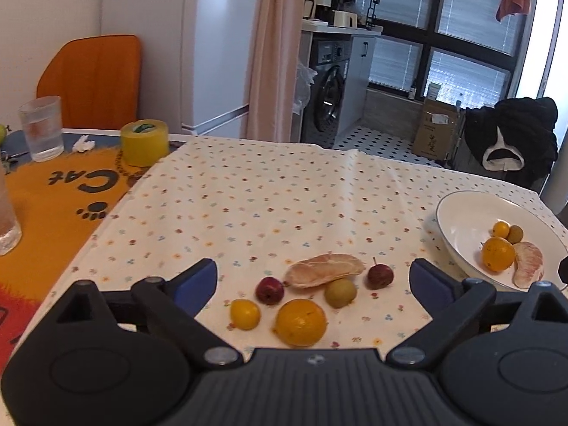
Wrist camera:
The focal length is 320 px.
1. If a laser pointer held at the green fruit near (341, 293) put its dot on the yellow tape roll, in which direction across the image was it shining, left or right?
Left
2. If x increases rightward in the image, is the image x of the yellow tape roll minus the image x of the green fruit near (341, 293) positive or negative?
Negative
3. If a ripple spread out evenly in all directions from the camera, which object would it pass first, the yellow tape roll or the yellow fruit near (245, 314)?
The yellow fruit
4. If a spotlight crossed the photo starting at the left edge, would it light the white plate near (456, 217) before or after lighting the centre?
After
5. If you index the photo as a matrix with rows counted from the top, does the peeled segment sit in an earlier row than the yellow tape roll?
No
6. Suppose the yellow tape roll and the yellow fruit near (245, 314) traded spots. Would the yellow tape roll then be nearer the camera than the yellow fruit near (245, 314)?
Yes
